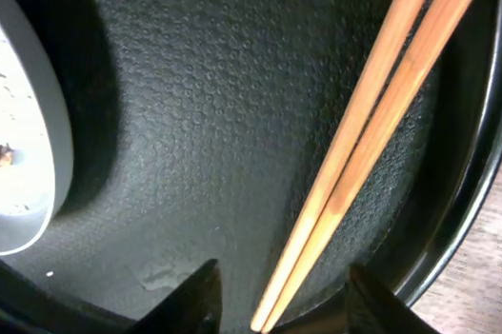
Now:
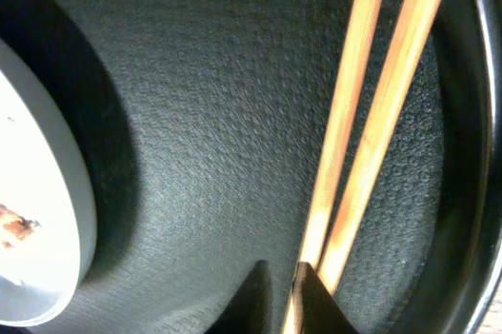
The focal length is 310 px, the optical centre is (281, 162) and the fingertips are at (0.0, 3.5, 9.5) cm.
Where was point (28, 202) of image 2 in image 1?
[0, 125]
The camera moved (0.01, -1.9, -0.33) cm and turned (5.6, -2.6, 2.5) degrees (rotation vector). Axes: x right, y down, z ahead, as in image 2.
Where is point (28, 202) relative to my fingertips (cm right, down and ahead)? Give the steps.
In image 1: (0, 125)
Lens distortion: small
Without the rotation = (0, 125) rotated by (-5.6, 2.6, -2.5) degrees = (25, 168)
Shift in y = 168 - 202 = -34 px
Pixels from centre = 168 - 162 = 6 px
Depth = (focal length × move down - pixels from centre × move ahead) / shift = (310 × (-1.9) - 6 × (-0.33)) / (-34) = (-589 - (-1.98)) / (-34) = -587.02 / (-34) = 17.3 cm
Right of the camera ≈ -14.3 cm
Down from the camera ≈ 2.2 cm
Offset = (right, down, depth) - fingertips = (-14.3, 2.2, 17.3) - (0.0, 3.5, 9.5) = (-14.3, -1.3, 7.8) cm
Between the fingers? no
